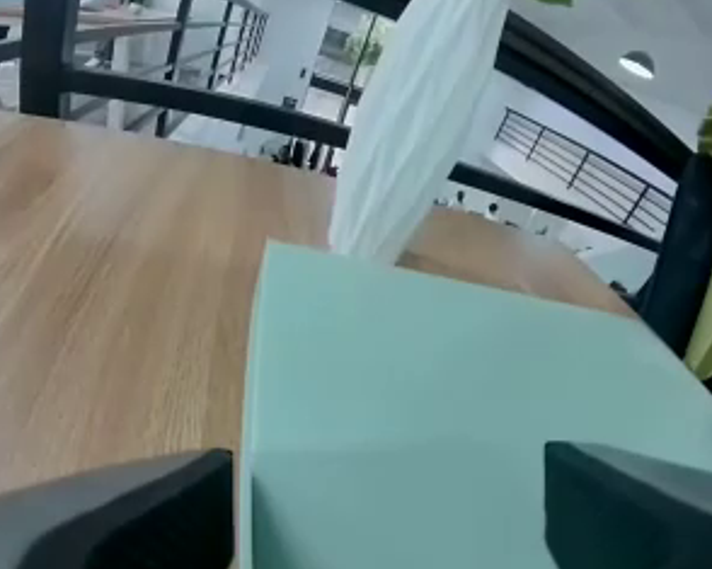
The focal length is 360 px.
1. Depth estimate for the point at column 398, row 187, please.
~22.3 cm.
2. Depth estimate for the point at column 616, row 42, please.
~433.4 cm.
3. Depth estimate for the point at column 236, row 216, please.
~27.5 cm.
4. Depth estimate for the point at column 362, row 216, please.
~23.5 cm.
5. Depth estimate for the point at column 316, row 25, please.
~579.2 cm.
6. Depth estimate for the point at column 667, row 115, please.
~409.9 cm.
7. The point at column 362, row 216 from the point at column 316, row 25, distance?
~729.6 cm.
